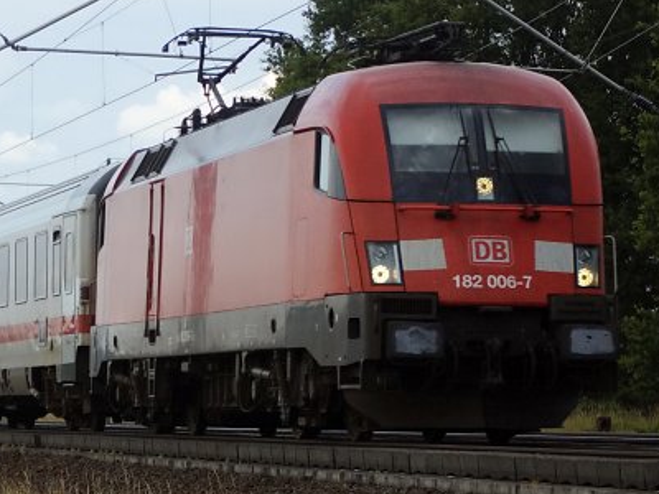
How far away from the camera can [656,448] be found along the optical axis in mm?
19151

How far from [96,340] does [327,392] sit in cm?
800

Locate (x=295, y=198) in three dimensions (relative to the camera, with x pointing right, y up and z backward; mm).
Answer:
(-327, 467, -18556)

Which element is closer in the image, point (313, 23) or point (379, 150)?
point (379, 150)

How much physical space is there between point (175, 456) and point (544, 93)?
502 centimetres

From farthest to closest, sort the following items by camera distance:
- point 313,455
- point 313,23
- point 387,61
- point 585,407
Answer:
point 313,23 > point 585,407 > point 387,61 > point 313,455

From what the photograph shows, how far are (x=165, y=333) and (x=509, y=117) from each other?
625 cm

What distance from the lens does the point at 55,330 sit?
28.2 meters

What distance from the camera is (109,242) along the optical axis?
2571 cm

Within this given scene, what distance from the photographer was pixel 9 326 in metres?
30.9

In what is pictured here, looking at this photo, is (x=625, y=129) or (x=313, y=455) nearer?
(x=313, y=455)

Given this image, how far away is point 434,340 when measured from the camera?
1702 centimetres

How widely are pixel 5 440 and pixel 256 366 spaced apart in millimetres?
6180

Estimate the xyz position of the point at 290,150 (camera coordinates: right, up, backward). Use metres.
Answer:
(-0.38, 0.94, -18.79)

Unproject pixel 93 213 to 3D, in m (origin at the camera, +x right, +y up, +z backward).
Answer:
(-3.32, 0.48, -26.86)

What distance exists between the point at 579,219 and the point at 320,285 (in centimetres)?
251

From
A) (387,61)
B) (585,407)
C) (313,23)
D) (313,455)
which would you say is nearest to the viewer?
(313,455)

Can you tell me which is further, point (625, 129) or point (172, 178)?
point (625, 129)

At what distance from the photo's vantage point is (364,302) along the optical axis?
17.1 m

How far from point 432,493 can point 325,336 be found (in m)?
4.11

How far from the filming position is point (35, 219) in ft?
97.5

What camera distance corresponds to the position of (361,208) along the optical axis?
17.5 m

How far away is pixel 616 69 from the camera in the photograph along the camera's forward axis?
165 feet
